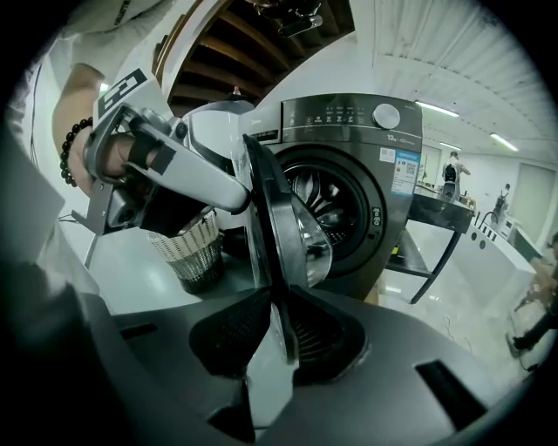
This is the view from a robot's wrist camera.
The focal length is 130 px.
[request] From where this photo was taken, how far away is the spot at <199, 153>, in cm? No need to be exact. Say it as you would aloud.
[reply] Sixty-seven centimetres
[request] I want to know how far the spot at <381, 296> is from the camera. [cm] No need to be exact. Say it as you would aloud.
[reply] Sixty-three centimetres
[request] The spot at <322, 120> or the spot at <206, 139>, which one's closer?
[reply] The spot at <322, 120>
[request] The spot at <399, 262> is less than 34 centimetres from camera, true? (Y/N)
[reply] N
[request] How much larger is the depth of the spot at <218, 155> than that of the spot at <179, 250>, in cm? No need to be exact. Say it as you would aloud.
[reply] Fifteen centimetres
